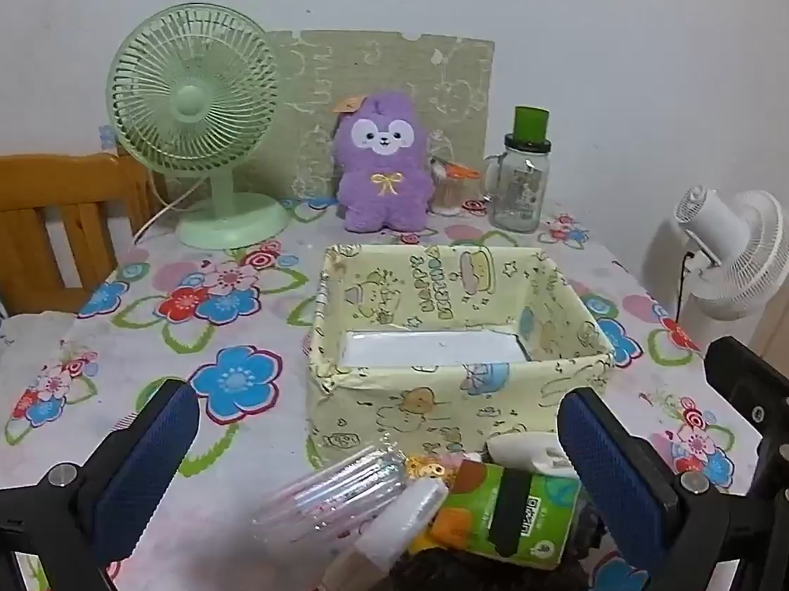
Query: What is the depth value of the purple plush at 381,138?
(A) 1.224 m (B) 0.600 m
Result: (B) 0.600 m
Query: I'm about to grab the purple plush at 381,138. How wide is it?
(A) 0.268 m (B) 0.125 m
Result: (B) 0.125 m
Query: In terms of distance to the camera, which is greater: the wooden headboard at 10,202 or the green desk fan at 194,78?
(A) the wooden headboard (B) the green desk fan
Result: (A) the wooden headboard
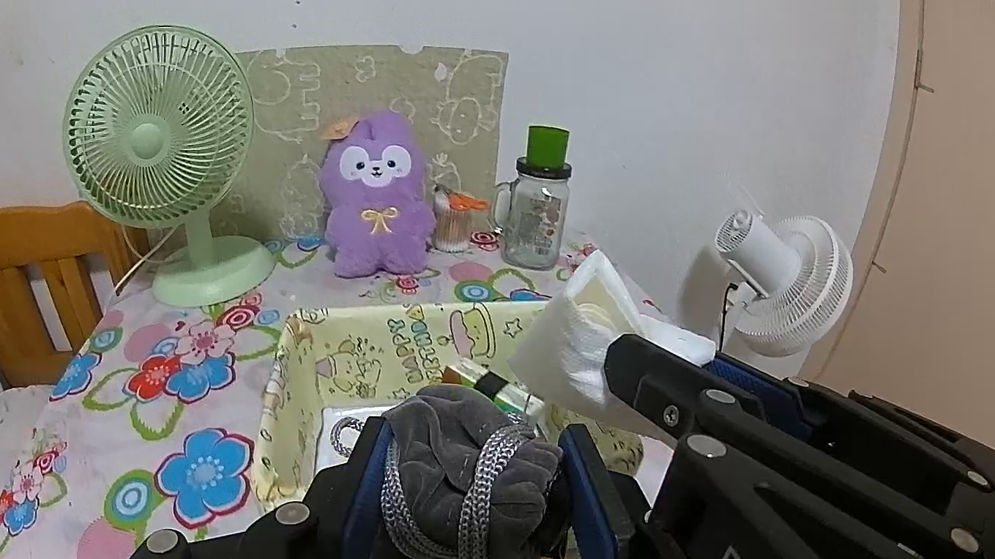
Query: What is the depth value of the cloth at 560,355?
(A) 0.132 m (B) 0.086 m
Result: (A) 0.132 m
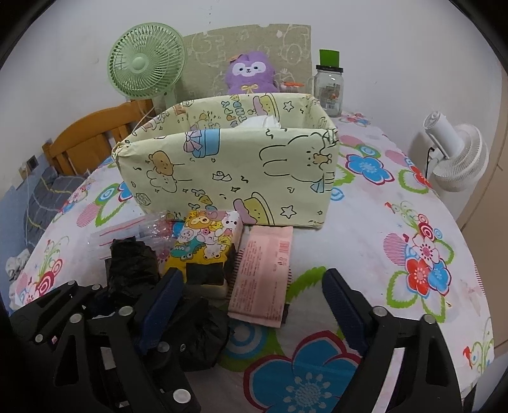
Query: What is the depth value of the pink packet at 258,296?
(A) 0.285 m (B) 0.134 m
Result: (B) 0.134 m
